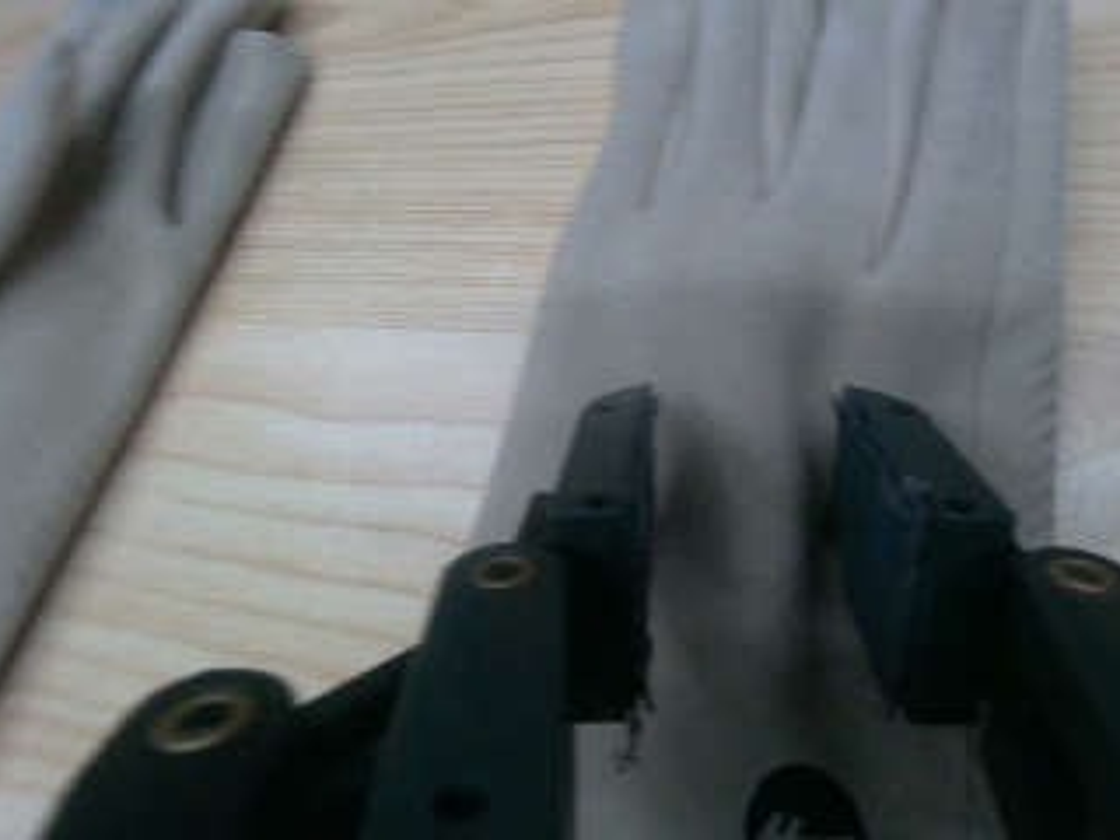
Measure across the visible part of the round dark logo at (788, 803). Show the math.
Actual size ≈ 1.1 cm
Edges: (750, 803), (852, 803)
Size in pixels = 852 - 750 = 102 px
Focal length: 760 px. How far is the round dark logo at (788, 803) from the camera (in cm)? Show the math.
Distance = focal length * actual size / size in pixels = 760 * 1.1 / 102 = 8.2 cm
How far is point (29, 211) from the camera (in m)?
0.141
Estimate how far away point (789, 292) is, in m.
0.113
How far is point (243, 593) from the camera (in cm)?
12.6
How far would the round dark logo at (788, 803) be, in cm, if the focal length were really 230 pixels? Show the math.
Distance = focal length * actual size / size in pixels = 230 * 1.1 / 102 = 2.5 cm
